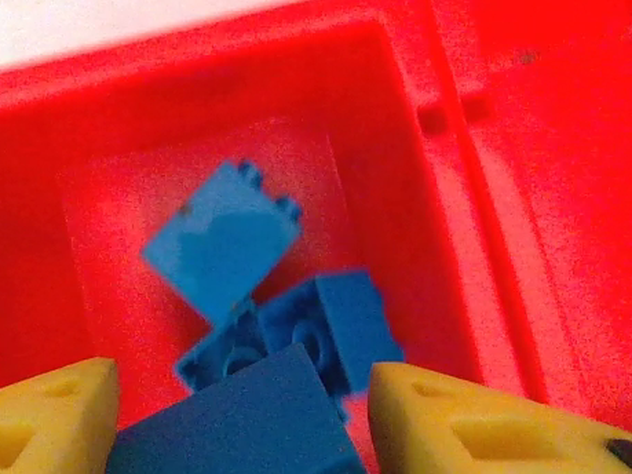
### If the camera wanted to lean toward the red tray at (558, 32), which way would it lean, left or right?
right

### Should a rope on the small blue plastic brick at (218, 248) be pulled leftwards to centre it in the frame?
no

